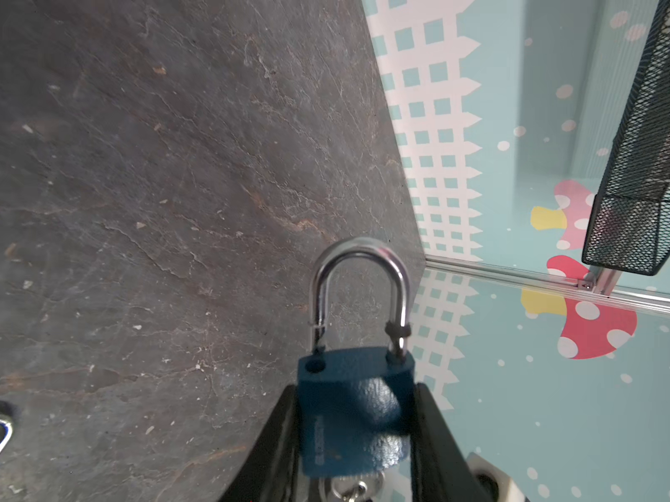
> What's the difference between how far pixel (292, 288) is and how far pixel (32, 256) is from the camera?
Around 19.4 cm
> For this image, determine the depth of pixel (526, 20).
Around 37.3 cm
> Pixel (643, 36): less than 10 cm from camera? Yes or no?
No
